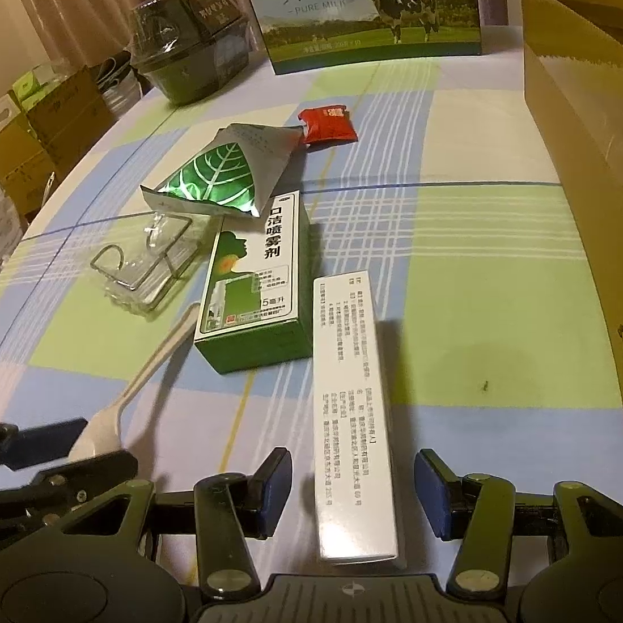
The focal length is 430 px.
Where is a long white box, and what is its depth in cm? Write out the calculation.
Location: (350, 412)
Edge pixels: (314, 422), (387, 415)
Size in the image = sqrt((387 - 314)^2 + (422 - 415)^2) = 73 px
True size: about 2.6 cm
Distance from the camera = focal length * true size / size in the image = 430 * 2.6 / 73 = 15.3 cm
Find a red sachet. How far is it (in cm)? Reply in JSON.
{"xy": [329, 125], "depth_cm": 33.0}
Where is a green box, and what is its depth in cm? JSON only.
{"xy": [255, 288], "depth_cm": 21.2}
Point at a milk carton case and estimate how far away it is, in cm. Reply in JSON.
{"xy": [370, 16], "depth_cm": 38.3}
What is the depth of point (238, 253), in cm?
23.3
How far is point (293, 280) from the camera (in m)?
0.21
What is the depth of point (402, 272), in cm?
24.1
